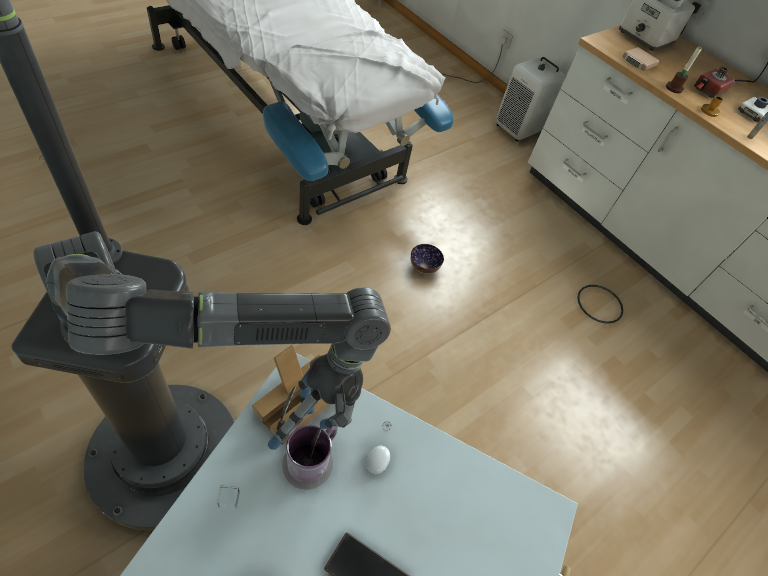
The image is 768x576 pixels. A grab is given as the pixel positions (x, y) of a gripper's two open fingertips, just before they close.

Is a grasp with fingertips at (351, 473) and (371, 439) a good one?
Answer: No

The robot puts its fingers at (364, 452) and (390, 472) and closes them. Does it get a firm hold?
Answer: Yes

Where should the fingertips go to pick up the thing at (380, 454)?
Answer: [[364, 453], [390, 469]]

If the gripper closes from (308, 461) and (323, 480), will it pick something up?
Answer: Yes

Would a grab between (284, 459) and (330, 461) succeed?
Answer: Yes

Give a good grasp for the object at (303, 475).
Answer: [[284, 464], [331, 461]]

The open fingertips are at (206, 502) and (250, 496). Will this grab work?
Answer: Yes

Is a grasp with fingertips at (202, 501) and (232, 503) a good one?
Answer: No

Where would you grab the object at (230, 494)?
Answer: [[214, 498], [243, 500]]

